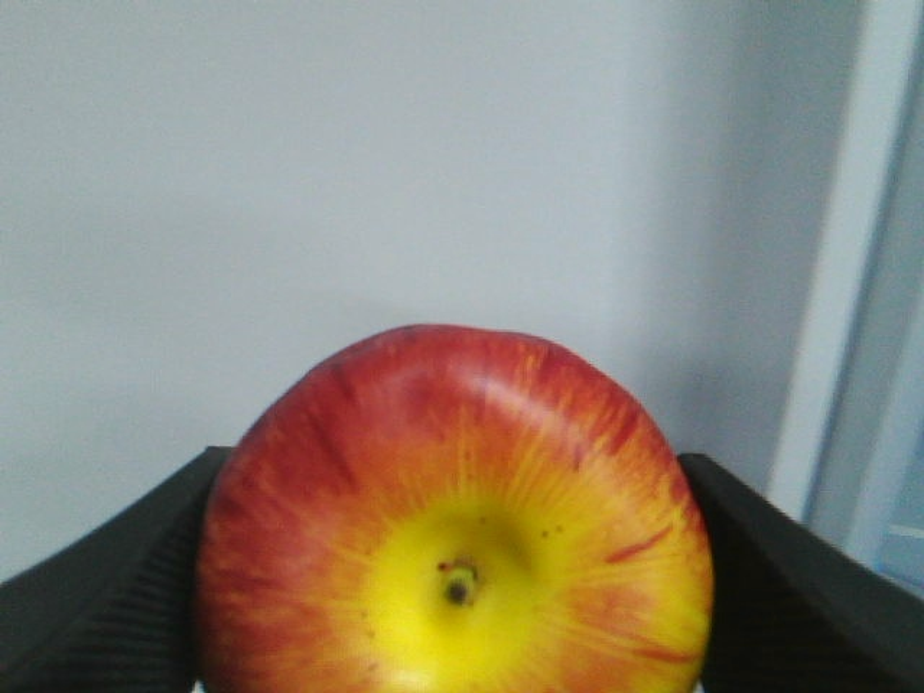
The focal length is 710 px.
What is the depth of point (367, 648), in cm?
8.4
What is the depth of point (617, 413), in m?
0.09
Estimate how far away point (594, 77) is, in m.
0.16
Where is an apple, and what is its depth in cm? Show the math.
Position in the image: (456, 513)
Endpoints: (207, 508), (696, 508)
Span in the image = 696 - 207 = 489 px
True span ~ 6.3 cm
Distance = focal length * true span / span in the image = 710 * 6.3 / 489 = 9.1 cm
